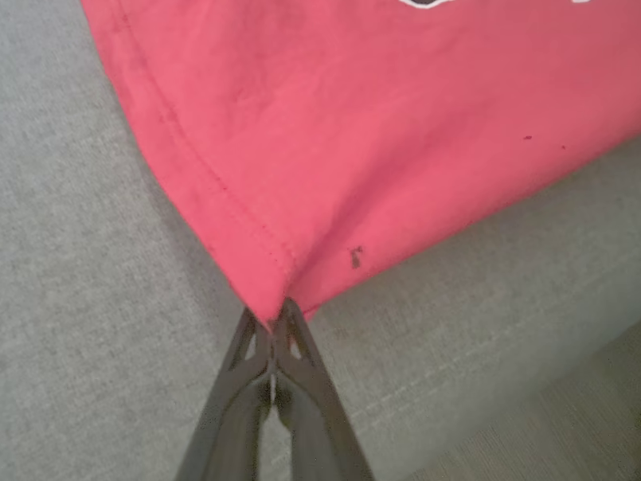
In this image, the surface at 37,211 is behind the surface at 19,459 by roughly 0.023 metres.
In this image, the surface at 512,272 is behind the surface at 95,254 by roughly 0.040 metres.
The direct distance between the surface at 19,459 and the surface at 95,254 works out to 0.070 metres.
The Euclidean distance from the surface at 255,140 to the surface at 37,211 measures 0.086 metres.
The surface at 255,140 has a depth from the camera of 0.142 metres.
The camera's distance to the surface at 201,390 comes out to 0.130 metres.
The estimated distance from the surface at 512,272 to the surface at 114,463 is 0.167 metres.
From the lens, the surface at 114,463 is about 0.117 metres away.
